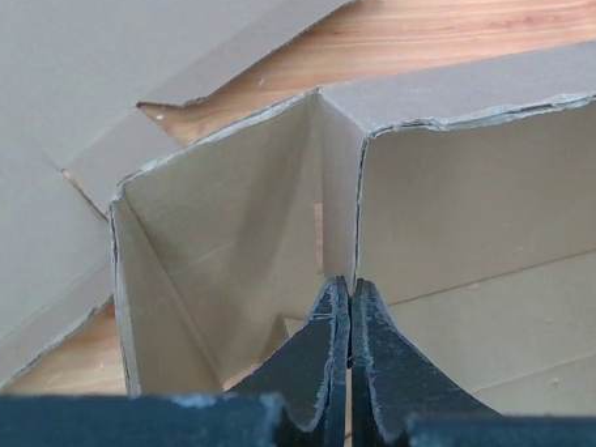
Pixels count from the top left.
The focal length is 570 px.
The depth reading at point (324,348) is 10 cm.
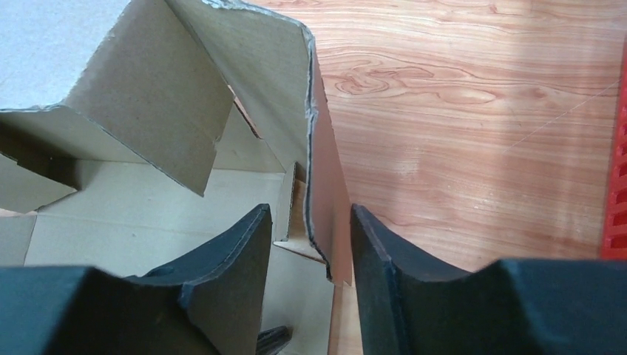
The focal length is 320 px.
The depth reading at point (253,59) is 12 cm.
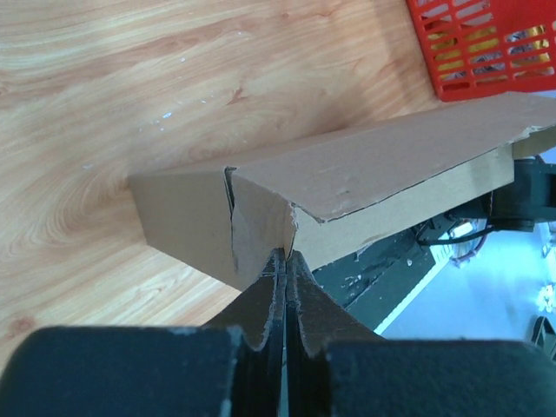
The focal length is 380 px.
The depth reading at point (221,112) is 36 cm.
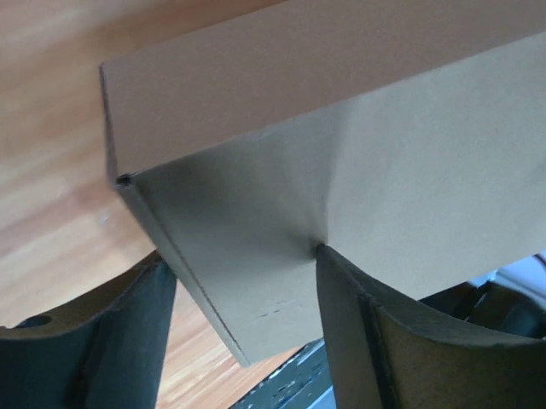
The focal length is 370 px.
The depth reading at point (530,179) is 16 cm.
